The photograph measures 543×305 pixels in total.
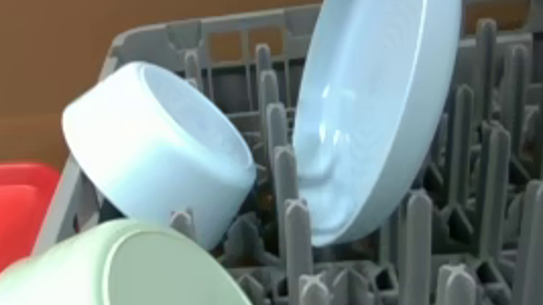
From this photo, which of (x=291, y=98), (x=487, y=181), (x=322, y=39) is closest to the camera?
(x=487, y=181)

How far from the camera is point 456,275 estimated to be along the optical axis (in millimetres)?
259

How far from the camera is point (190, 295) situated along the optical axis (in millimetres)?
228

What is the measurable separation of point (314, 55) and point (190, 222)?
0.186 metres

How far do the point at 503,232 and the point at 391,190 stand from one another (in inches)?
5.22

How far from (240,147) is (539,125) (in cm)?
21.5

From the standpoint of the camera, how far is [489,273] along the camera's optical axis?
1.263ft

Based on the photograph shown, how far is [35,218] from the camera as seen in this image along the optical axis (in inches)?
18.32

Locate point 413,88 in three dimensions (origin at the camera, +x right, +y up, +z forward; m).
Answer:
(0.055, 0.026, 0.276)

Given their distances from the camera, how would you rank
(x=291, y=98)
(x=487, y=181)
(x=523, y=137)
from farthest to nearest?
(x=291, y=98) > (x=523, y=137) > (x=487, y=181)

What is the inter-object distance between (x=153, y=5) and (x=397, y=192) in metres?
0.368

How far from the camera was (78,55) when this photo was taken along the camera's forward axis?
2.004ft

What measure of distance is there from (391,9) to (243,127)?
196 mm

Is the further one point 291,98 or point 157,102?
point 291,98

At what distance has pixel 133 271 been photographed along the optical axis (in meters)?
0.208

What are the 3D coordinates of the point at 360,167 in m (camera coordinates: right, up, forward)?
(0.048, -0.008, 0.386)

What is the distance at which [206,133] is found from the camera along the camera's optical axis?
361 millimetres

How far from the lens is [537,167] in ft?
1.500

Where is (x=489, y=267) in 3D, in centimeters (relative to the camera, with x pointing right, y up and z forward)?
(11.4, -6.1, 38.5)

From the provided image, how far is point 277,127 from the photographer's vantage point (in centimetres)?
47.8

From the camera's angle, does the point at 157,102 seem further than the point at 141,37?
No

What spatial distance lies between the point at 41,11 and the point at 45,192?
193 millimetres

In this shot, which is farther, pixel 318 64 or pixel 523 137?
pixel 523 137
